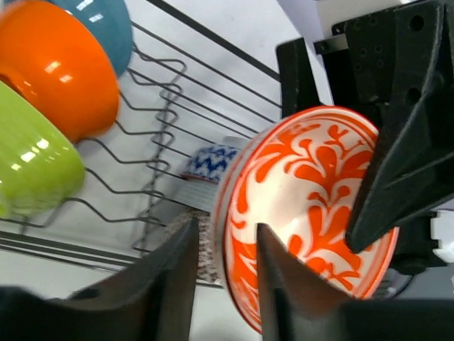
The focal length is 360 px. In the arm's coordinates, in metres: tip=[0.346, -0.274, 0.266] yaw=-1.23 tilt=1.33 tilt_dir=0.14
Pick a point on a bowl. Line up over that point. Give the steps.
Bowl: at (34, 46)
Where the gripper would land: (225, 230)
Gap right in the picture: about -0.083 m
Gap up in the picture: about 0.140 m
Picture right, in the arm's axes = (cos(yaw), sin(yaw)) = (cos(-1.23), sin(-1.23)) = (0.334, -0.942)
Picture up, in the arm's axes = (-sin(yaw), cos(yaw)) = (0.942, 0.334)
Move = gap right * picture right + gap up * picture up = -0.083 * (0.334, -0.942) + 0.140 * (0.942, 0.334) = (0.104, 0.125) m
Goal = tip + move = (0.346, -0.274) + (0.104, 0.125) = (0.450, -0.149) m
Length of the move = sqrt(0.104^2 + 0.125^2) = 0.163 m
Lined up before moving (within 0.02 m)? 0.163 >= 0.02, so no
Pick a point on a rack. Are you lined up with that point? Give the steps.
Rack: at (193, 89)
Where the gripper would land: (225, 230)
Gap right in the picture: about 0.106 m (measured in the arm's xy plane; from this camera angle, the point appears left of the landing spot)
Gap up in the picture: about 0.264 m
Picture right, in the arm's axes = (cos(yaw), sin(yaw)) = (cos(-1.23), sin(-1.23)) = (0.334, -0.942)
Picture up, in the arm's axes = (-sin(yaw), cos(yaw)) = (0.942, 0.334)
Move = gap right * picture right + gap up * picture up = 0.106 * (0.334, -0.942) + 0.264 * (0.942, 0.334) = (0.284, -0.012) m
Goal = tip + move = (0.346, -0.274) + (0.284, -0.012) = (0.630, -0.286) m
Length of the move = sqrt(0.284^2 + (-0.012)^2) = 0.284 m
Lined up (within 0.02 m)? 0.284 >= 0.02, so no
